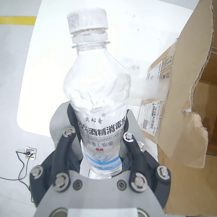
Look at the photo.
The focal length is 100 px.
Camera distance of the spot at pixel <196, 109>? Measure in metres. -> 0.390 metres.
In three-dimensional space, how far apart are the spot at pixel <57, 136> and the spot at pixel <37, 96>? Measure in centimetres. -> 36.4 centimetres.
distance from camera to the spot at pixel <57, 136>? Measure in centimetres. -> 9.2 centimetres.
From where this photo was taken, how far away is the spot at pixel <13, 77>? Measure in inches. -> 36.8 inches.
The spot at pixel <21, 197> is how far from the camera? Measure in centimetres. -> 93.1 centimetres.
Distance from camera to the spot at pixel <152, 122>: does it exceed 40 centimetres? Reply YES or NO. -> NO.
